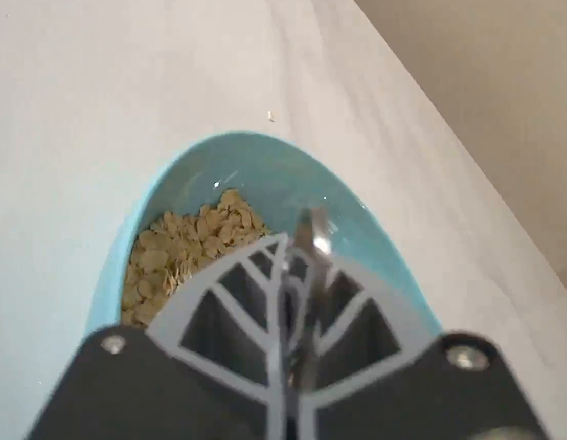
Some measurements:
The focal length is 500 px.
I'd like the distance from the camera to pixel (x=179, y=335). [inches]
3.4
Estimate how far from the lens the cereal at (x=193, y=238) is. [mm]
213
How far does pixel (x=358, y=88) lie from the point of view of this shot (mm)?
536
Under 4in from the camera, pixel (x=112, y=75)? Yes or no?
no
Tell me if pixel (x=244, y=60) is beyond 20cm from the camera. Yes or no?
yes
